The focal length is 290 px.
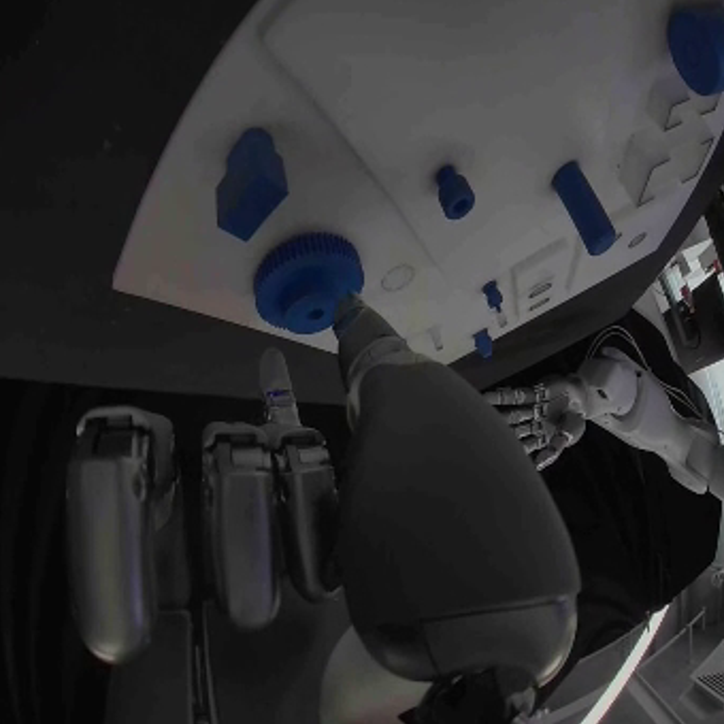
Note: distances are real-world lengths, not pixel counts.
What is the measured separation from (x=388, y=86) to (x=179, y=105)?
0.219 feet

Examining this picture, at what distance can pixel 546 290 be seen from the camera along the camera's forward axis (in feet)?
0.84

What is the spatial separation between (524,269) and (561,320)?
287 millimetres

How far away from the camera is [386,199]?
127mm

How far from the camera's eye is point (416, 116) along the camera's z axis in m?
0.08

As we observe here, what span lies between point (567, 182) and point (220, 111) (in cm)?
14.9

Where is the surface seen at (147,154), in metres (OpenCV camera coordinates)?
(-0.075, -0.062, 0.076)

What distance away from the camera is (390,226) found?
14.4 centimetres

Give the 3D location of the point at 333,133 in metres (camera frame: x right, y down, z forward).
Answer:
(-0.010, -0.067, 0.092)

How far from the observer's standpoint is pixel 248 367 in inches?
9.21

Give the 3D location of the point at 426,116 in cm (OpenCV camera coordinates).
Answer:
(2.2, -6.6, 8.2)

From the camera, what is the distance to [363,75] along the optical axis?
0.07m

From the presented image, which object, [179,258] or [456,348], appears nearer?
[179,258]

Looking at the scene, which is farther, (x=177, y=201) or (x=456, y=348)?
(x=456, y=348)

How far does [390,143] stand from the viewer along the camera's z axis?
0.09 m

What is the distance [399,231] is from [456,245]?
3.4cm

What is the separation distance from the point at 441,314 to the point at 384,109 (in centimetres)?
19.1

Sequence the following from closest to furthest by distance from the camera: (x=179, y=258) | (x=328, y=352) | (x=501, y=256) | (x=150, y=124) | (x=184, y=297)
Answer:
(x=150, y=124), (x=179, y=258), (x=184, y=297), (x=501, y=256), (x=328, y=352)

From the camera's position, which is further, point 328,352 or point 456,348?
point 456,348

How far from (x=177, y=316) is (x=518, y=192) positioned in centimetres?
19.5

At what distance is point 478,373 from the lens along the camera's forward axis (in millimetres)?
557

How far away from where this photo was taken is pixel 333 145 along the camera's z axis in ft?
0.32

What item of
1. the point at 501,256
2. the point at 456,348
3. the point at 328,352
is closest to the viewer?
the point at 501,256
